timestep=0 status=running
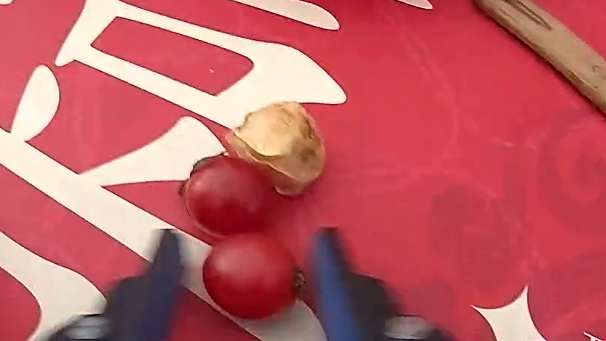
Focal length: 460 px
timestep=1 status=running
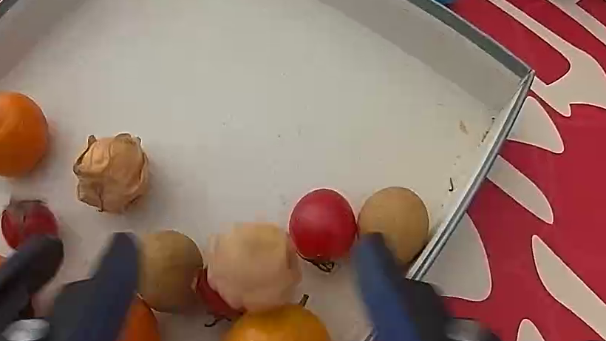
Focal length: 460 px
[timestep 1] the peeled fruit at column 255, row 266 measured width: 28mm
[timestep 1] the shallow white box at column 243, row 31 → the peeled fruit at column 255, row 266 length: 115mm
